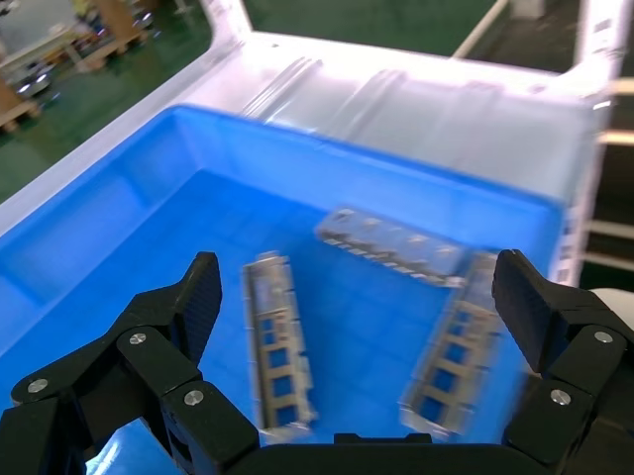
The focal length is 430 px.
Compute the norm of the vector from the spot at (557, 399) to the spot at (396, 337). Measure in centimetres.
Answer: Best guess: 22.1 centimetres.
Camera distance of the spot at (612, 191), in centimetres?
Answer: It's 125.6 centimetres away.
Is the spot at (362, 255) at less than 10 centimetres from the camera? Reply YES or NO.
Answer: NO
